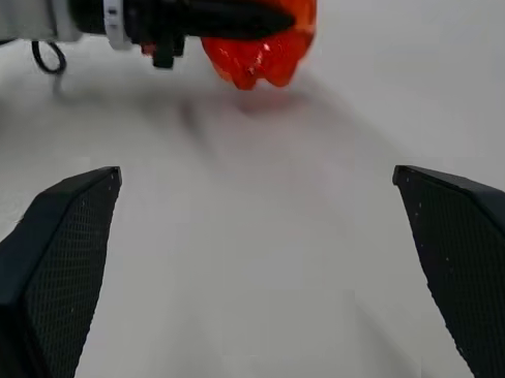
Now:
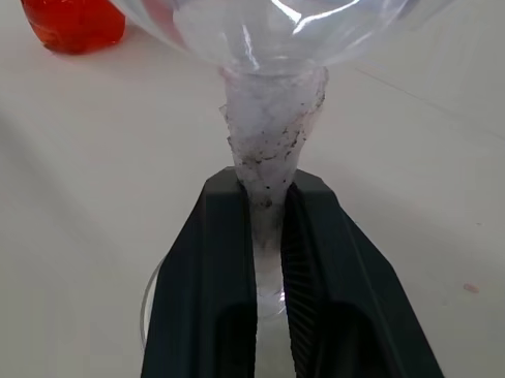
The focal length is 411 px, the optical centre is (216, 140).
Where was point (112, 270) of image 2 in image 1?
[230, 180]
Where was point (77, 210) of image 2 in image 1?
[208, 146]
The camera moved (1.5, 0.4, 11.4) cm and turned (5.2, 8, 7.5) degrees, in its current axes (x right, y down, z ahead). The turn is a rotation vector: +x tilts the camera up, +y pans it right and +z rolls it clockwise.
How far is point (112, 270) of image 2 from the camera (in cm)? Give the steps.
Same point in image 1: (230, 180)
Lens distortion: small
Corrected for the turn = (230, 180) rotated by (-5.2, -8, -7.5) degrees = (180, 220)
Disparity in x = 180 − 112 = 68 px
Pixels from centre = 180 − 216 = -36 px
Depth = (focal length × move right − pixels from centre × move ahead) ÷ disparity = (411 × 1.5 − (-36) × 11.4) ÷ 68 = (616.5 − (-410.4)) ÷ 68 = 1026.9 ÷ 68 = 15.1 cm
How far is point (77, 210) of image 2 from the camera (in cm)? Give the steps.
Same point in image 1: (208, 146)
Lens distortion: small
Corrected for the turn = (208, 146) rotated by (-5.2, -8, -7.5) degrees = (153, 189)
Disparity in x = 153 − 77 = 76 px
Pixels from centre = 153 − 216 = -63 px
Depth = (focal length × move right − pixels from centre × move ahead) ÷ disparity = (411 × 1.5 − (-63) × 11.4) ÷ 76 = (616.5 − (-718.2)) ÷ 76 = 1334.7 ÷ 76 = 17.6 cm
